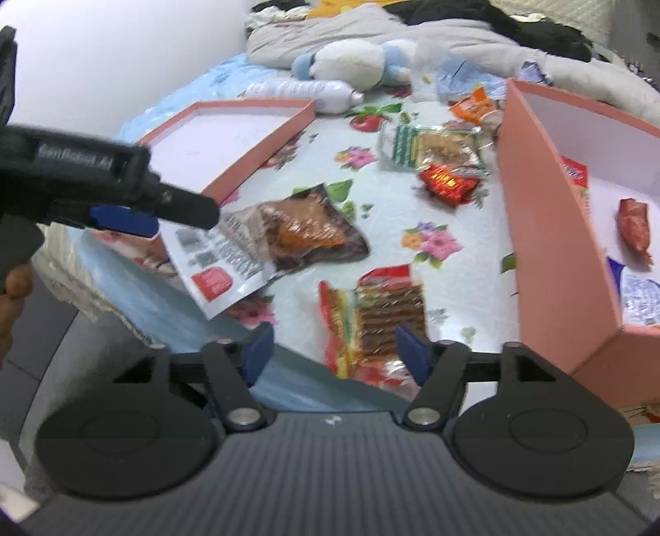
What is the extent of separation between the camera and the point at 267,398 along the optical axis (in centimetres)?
22.0

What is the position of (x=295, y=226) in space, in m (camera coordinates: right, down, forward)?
(-0.035, -0.026, 0.268)

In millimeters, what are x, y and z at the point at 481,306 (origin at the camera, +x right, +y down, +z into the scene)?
(120, 41, 231)

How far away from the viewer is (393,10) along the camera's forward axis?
0.882 m

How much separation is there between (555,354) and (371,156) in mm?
325

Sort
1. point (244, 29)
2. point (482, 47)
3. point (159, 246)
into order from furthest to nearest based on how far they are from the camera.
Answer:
point (244, 29) > point (482, 47) > point (159, 246)

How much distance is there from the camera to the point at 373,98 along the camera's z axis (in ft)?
1.712

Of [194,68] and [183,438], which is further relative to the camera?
[194,68]

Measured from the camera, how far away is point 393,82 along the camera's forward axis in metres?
0.513

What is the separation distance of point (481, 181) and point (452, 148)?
62mm

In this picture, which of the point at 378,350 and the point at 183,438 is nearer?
the point at 183,438

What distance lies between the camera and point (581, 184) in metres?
0.297

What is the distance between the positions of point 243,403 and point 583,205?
184 mm

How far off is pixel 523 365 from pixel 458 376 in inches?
0.93

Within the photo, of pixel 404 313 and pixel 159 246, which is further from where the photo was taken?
pixel 159 246

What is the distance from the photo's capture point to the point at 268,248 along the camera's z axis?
0.850ft

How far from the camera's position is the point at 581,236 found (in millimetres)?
126

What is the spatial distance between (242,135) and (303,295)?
348 mm

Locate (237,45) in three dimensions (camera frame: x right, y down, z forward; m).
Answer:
(-0.620, -1.337, 1.541)

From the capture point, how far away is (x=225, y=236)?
10.11 inches

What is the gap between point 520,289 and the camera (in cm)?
22.6

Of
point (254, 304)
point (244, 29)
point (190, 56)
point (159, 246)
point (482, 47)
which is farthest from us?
point (244, 29)

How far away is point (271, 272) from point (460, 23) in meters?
0.847
